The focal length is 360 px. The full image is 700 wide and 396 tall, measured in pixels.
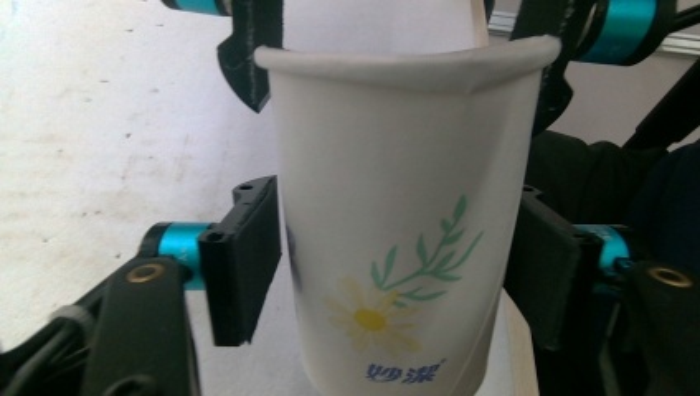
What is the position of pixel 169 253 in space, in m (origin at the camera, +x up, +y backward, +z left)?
(-0.011, -0.071, 0.036)

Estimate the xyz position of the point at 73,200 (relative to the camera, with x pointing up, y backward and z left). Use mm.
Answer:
(-2, -180, 140)

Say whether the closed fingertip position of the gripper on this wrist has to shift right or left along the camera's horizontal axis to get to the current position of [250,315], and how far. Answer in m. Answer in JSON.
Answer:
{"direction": "left", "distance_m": 0.033}

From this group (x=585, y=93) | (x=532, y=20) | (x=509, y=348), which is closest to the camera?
(x=532, y=20)

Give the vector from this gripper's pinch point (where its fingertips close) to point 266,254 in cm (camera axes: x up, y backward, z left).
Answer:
(-0.8, 2.2, 3.1)

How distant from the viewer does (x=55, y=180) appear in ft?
0.606

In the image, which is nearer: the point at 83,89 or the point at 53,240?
the point at 53,240

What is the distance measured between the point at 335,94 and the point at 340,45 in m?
0.189

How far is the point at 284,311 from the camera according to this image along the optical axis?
0.159 m

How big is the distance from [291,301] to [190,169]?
8.8cm

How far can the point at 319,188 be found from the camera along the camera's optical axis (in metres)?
0.062

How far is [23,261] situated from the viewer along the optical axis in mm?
167

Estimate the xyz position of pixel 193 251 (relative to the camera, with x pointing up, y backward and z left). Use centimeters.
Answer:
(-1.1, -7.3, 3.2)

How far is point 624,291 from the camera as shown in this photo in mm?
61

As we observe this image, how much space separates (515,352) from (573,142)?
9.69 inches

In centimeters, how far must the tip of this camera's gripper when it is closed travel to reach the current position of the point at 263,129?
11.2

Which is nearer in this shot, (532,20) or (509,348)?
(532,20)

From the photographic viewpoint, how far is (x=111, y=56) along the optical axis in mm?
220

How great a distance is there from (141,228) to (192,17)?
0.147 m

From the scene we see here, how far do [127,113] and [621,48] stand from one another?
22.4cm

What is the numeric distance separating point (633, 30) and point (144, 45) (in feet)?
0.814

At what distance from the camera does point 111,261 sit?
0.167m

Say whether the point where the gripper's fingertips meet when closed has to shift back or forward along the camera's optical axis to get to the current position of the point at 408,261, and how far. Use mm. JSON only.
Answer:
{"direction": "back", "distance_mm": 48}

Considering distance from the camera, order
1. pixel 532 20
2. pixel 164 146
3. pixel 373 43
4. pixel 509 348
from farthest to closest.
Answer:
pixel 373 43
pixel 164 146
pixel 509 348
pixel 532 20

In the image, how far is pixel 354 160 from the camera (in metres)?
0.057

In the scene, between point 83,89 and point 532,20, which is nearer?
point 532,20

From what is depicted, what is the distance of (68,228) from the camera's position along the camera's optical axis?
174 mm
